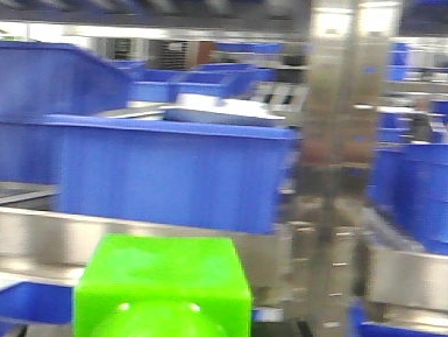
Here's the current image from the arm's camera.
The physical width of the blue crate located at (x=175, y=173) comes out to 0.155 m.
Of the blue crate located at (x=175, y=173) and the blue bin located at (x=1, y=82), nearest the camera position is the blue crate.
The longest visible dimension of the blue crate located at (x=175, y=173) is 0.339 m.
